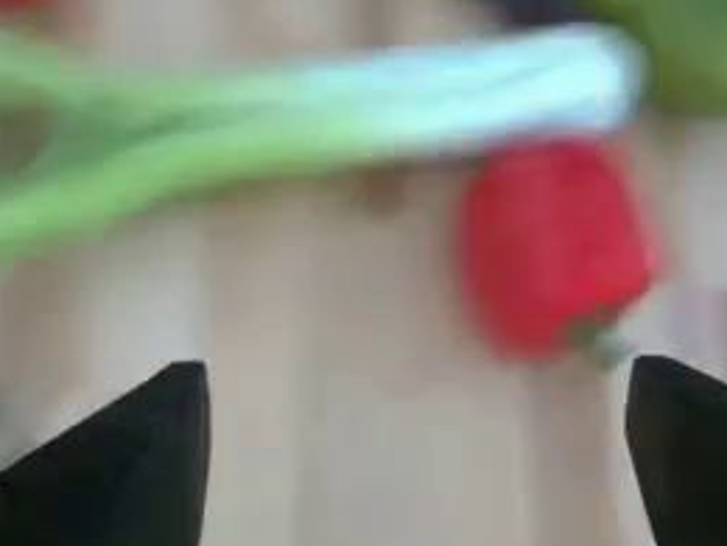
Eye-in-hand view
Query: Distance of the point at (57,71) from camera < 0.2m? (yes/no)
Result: No.
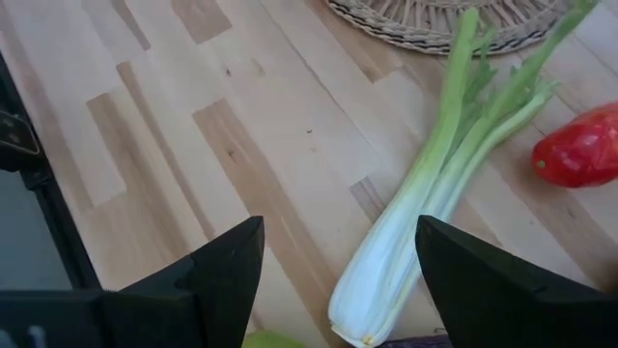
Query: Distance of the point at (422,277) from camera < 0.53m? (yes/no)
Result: Yes.
